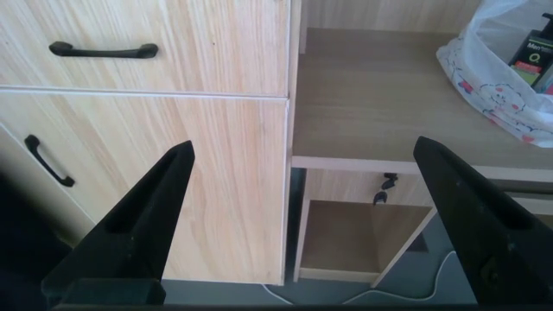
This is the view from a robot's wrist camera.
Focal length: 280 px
Question: What's the distance from my viewpoint to the spot at pixel 297,250?
Answer: It's 0.796m away.

Question: If I'm looking through this camera, how far away is the spot at pixel 218,28?
Answer: About 0.309m.

Question: Say how far the spot at pixel 55,185 is from the spot at pixel 336,96.
Answer: Looks like 0.589m.

Question: Which sits closer to the camera, the spot at pixel 200,52 or the spot at pixel 55,185, in this frame?
Answer: The spot at pixel 200,52 is nearer.

Question: Are the camera and the spot at pixel 336,96 separated by more than 0.36m? Return a boolean.
Answer: True

Question: Report the depth value at the spot at pixel 282,98.
Answer: 0.375m.

Question: The spot at pixel 301,178 — depth?
Answer: 0.578m from the camera.

